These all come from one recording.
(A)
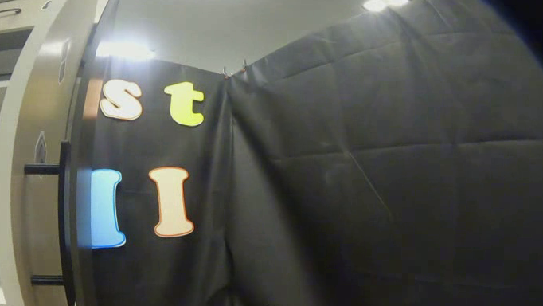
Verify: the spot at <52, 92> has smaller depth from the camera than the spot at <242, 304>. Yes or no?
yes
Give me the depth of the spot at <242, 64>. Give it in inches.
58 in
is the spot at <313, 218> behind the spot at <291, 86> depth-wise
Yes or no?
no
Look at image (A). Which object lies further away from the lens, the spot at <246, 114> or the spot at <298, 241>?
the spot at <246, 114>
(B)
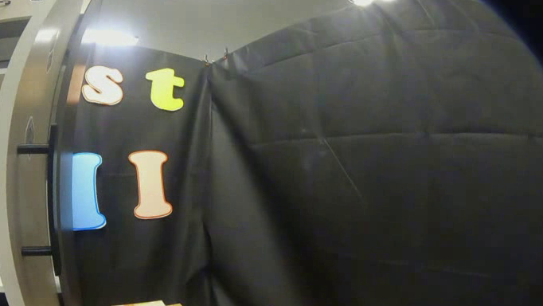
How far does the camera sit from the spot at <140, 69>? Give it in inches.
41 in
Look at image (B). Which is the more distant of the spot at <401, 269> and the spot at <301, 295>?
the spot at <301, 295>
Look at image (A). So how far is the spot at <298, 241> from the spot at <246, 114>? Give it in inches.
26 in
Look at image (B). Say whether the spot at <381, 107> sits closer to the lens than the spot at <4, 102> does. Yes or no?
no
